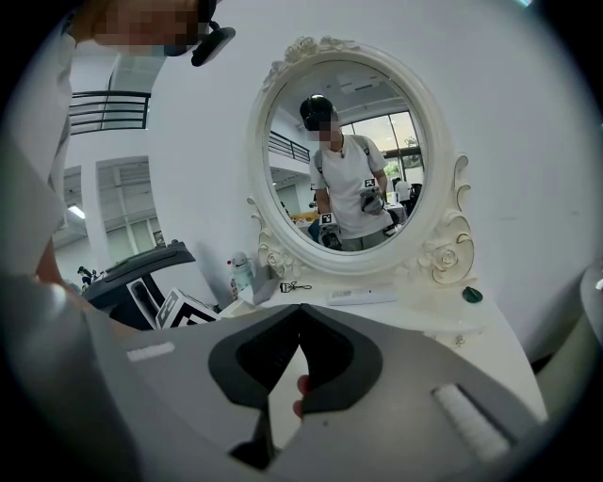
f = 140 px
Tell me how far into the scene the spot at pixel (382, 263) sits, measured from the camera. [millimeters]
327mm
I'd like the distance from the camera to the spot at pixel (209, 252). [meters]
0.779m
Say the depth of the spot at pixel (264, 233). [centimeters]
48.9cm
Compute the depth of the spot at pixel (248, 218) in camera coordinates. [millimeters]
518mm
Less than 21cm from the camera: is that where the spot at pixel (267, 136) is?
Nope
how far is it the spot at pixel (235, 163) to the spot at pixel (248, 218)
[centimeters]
21.5cm
